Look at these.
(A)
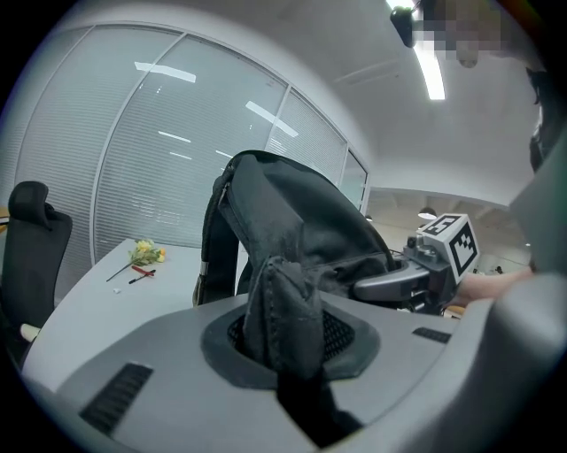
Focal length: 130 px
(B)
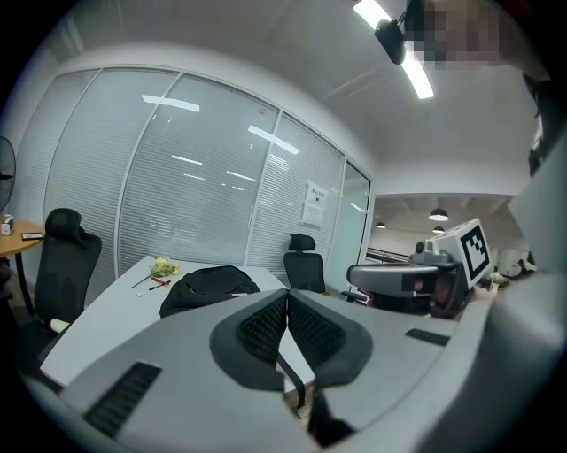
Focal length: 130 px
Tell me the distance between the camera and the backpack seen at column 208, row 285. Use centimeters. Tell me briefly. It's roughly 46.7cm from the lens.
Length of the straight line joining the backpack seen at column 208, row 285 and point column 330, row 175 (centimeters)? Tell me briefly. I get 166.7cm.
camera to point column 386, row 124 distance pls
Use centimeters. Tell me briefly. Looks like 183.2cm.
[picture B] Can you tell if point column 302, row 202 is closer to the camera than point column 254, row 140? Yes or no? no
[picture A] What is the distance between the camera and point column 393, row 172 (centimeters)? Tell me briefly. About 190.1cm from the camera.
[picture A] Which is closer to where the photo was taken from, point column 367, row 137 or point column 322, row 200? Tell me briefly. It's point column 322, row 200.
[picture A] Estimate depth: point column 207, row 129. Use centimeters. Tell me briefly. Roughly 70.4cm.
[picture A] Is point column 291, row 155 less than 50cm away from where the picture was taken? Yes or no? no
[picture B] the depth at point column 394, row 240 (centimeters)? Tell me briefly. The depth is 429.0cm.
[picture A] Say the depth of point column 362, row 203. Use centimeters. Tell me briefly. About 218.5cm from the camera.
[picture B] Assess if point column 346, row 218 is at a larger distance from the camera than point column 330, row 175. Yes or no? yes
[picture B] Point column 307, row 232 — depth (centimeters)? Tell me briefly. Estimated at 147.4cm.
